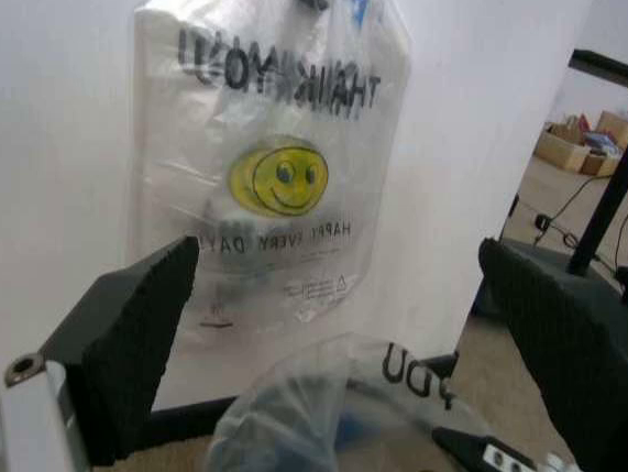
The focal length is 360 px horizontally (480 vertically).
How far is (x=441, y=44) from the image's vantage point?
0.497 metres

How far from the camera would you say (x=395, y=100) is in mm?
481

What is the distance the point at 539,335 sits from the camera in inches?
3.91

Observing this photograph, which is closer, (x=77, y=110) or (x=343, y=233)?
(x=77, y=110)

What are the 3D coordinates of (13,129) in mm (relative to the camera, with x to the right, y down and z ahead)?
(-280, -75, 329)

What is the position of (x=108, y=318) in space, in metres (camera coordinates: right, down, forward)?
(-0.047, 0.014, 0.080)

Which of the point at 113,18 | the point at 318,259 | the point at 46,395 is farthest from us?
the point at 318,259

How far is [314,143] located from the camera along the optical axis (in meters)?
0.429

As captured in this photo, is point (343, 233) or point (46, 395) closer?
point (46, 395)

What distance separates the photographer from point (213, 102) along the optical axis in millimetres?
367

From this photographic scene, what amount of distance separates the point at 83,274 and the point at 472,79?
562 millimetres

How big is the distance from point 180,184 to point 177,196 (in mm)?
11

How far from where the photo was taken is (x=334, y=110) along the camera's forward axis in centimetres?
43.3

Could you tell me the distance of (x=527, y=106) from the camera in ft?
2.022

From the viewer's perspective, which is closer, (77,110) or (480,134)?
(77,110)

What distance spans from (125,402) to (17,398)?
0.022 m

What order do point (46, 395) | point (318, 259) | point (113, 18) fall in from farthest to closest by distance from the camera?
1. point (318, 259)
2. point (113, 18)
3. point (46, 395)

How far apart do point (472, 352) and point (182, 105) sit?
0.857 m

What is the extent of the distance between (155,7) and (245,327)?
0.900 ft

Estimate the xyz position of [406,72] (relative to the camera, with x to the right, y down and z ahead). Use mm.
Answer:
(122, -161, 476)

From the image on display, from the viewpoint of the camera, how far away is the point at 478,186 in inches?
25.24

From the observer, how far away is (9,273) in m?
0.369

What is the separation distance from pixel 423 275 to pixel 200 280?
420 mm
